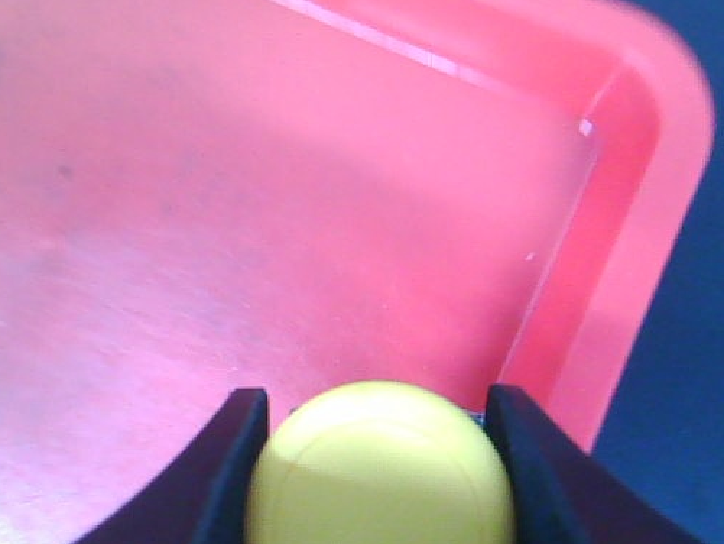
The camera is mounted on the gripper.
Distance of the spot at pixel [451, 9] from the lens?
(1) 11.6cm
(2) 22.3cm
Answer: 2
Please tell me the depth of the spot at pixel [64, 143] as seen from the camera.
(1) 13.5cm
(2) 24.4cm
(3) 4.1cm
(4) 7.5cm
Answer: 2
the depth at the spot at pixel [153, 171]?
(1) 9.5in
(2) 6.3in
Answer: 1
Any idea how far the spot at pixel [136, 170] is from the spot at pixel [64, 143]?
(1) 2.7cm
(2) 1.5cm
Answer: 1
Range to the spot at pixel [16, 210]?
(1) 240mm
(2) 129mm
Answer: 1
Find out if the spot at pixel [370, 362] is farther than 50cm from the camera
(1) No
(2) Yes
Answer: 1
